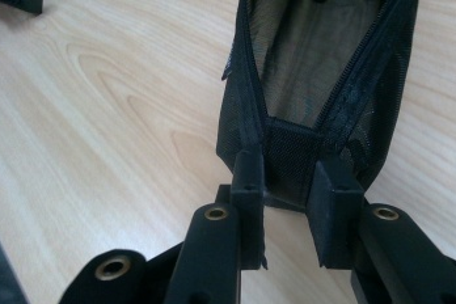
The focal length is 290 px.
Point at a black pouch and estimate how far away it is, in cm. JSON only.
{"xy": [341, 95], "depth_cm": 9.4}
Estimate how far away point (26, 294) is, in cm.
16.3
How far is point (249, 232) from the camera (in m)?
0.08
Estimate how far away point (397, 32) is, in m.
0.10
